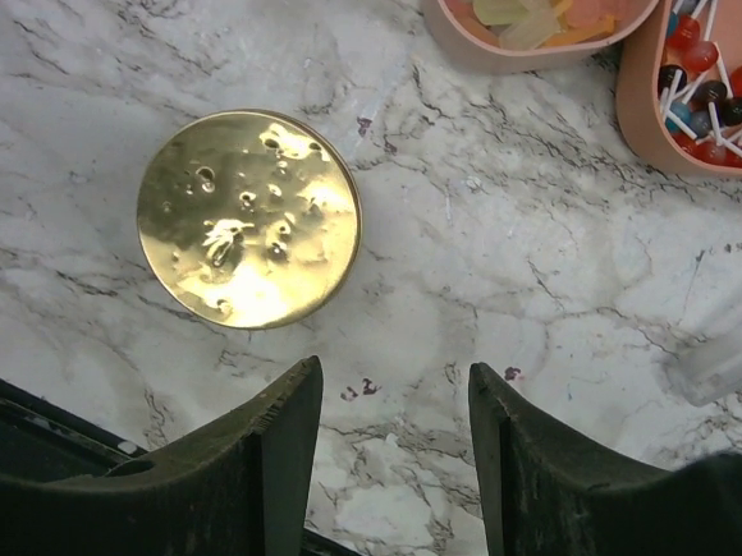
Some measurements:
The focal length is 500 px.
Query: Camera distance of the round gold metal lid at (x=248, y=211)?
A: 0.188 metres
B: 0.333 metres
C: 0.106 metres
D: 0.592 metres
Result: A
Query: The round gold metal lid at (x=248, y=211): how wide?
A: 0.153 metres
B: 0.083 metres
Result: B
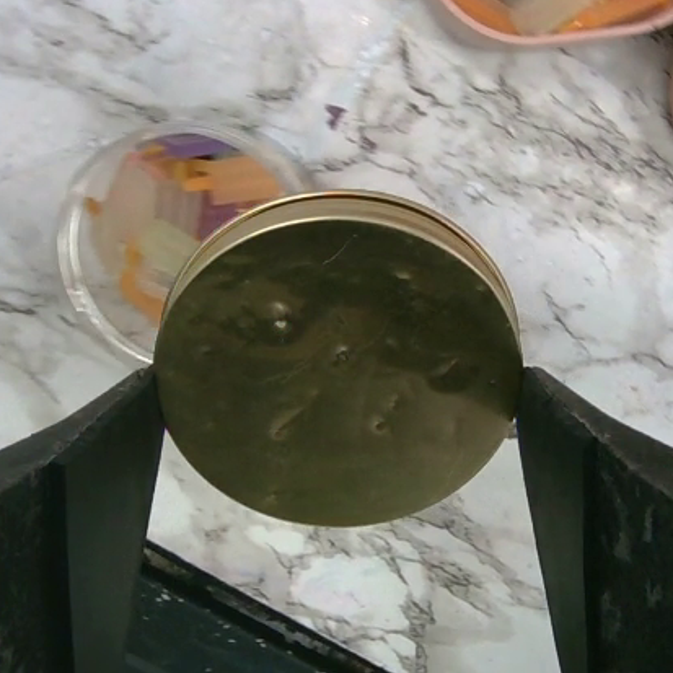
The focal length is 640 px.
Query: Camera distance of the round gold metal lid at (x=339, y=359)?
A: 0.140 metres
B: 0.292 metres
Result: A
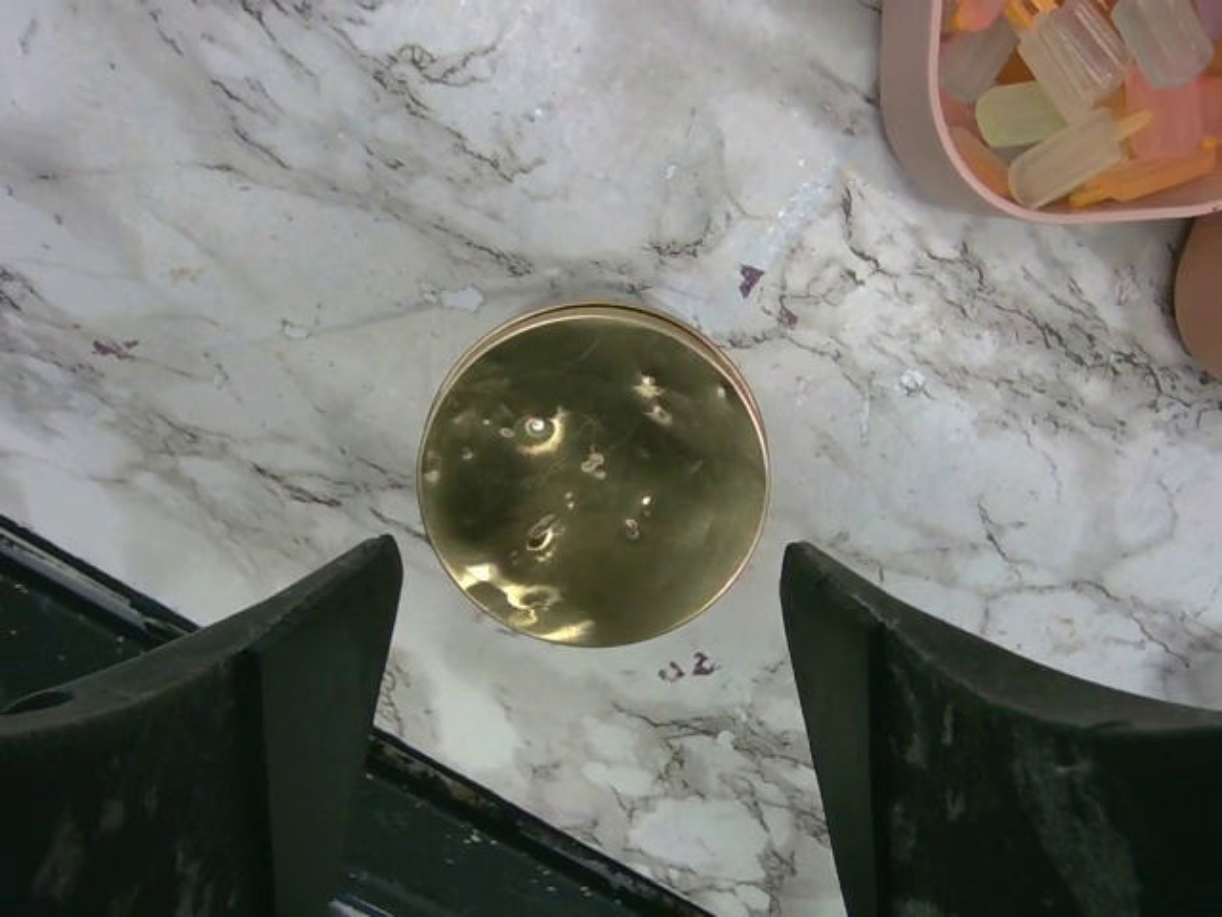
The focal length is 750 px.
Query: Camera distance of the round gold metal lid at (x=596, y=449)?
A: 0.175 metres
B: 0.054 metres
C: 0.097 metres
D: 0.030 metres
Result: A
